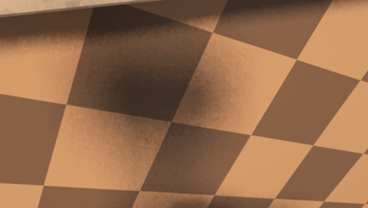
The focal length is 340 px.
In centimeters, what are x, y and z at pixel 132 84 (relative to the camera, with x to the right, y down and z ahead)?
(-1.8, -0.7, 12.0)

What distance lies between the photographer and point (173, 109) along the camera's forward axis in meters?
0.131

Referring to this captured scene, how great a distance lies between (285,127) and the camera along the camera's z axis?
6.07 inches

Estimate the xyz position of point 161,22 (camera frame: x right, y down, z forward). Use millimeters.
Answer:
(-7, -26, 110)

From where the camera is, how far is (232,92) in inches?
5.28

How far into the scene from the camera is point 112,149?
13.5 centimetres

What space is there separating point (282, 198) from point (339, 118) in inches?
2.21

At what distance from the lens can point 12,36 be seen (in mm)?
101

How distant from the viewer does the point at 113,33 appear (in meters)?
0.108

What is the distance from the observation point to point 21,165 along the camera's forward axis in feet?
0.420

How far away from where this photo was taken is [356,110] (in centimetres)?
16.1

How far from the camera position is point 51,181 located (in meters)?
0.136

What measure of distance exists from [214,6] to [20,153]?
84 millimetres

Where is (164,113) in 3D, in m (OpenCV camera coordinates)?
(-0.007, 0.004, 0.132)
